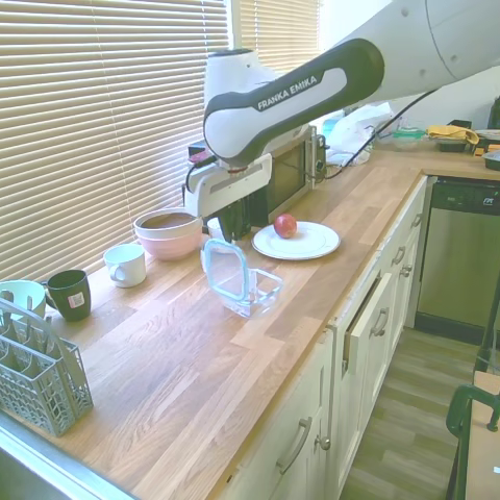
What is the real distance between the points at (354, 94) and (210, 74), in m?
0.26
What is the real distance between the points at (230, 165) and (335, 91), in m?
0.18
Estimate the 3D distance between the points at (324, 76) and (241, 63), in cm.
19.6
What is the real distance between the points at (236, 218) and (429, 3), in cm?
47.7
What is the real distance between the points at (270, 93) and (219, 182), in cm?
24.3
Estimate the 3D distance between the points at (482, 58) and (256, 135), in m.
0.25
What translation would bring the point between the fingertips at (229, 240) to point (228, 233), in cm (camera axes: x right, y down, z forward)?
-0.1, -1.2, -2.4
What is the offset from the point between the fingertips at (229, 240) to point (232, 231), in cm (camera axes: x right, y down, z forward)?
0.7, -1.6, -2.4
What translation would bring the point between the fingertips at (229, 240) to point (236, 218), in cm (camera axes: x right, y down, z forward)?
1.5, -4.2, -3.2
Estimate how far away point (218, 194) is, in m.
0.71
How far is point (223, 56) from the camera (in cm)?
59.6
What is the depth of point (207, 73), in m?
0.62
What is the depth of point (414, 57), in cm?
41.6
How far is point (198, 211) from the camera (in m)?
0.69
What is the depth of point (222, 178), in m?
0.70
